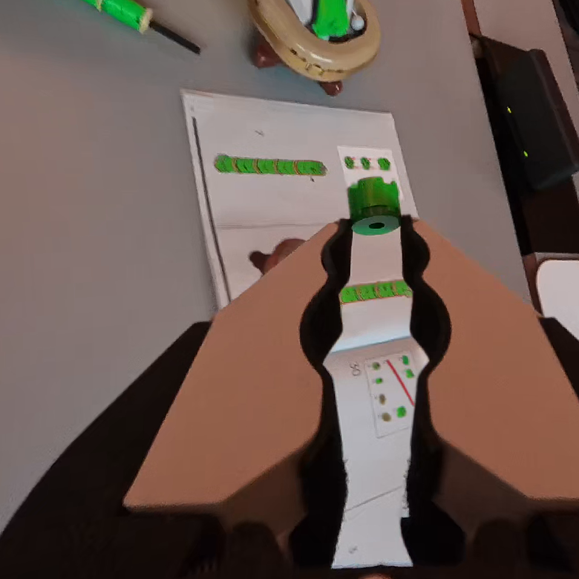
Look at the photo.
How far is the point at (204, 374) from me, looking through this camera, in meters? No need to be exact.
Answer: 0.09 m.
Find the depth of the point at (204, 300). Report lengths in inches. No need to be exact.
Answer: 12 in.
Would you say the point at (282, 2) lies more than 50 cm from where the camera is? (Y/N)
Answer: N.
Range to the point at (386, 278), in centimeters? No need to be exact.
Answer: 36 cm.
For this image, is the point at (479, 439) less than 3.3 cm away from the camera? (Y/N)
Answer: N.
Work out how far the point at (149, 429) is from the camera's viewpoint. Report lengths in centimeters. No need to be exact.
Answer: 8 cm.
